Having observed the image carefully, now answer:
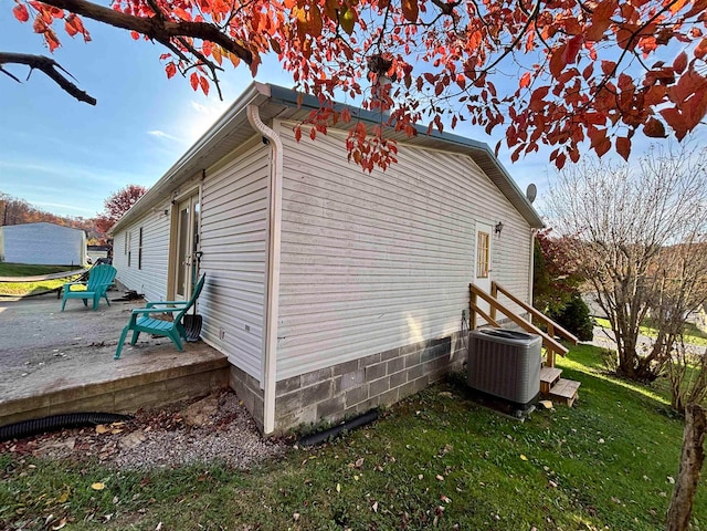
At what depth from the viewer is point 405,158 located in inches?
175

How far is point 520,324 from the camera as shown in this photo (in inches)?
214

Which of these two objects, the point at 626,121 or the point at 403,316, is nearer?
the point at 626,121

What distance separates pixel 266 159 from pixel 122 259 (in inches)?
559

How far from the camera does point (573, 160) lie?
1766 mm

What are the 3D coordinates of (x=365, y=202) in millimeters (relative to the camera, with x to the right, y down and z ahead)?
(148, -794, 3814)

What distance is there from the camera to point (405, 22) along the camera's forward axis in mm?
3066

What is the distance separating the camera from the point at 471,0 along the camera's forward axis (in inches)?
105

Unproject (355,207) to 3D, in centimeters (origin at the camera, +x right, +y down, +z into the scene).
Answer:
(2, -71, 368)

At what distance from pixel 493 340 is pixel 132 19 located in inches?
197

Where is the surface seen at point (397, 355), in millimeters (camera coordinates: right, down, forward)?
(621, 1281, 4266)

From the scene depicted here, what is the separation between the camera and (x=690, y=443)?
5.35 feet

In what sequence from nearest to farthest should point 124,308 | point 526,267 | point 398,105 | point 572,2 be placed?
point 572,2 < point 398,105 < point 124,308 < point 526,267

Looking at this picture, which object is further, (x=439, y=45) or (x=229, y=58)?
(x=439, y=45)

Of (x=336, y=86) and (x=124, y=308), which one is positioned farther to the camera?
(x=124, y=308)

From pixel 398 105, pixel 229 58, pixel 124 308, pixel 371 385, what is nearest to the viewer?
pixel 229 58

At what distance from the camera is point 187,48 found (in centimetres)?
219

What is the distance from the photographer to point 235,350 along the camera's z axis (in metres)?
3.44

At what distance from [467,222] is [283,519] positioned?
5429 mm

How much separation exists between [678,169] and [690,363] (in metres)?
4.35

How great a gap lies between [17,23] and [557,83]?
13.2 feet

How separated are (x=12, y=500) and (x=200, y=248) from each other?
3245mm

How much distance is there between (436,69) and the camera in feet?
10.4
